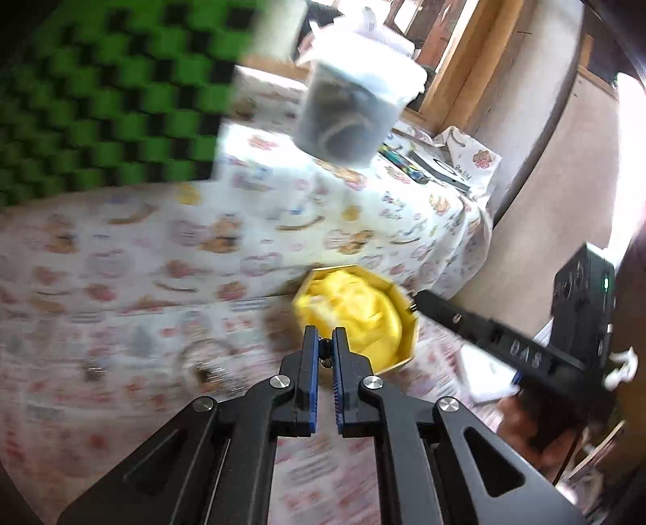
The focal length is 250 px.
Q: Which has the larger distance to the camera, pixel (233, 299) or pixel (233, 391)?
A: pixel (233, 299)
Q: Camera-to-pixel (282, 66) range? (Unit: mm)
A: 206 millimeters
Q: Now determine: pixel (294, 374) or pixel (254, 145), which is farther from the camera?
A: pixel (254, 145)
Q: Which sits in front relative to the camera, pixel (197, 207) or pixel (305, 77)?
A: pixel (197, 207)
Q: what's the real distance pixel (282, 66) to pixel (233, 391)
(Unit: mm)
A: 328 millimeters
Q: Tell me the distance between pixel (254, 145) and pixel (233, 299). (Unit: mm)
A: 148 millimeters
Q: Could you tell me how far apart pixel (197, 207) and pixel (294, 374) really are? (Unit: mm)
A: 123 millimeters
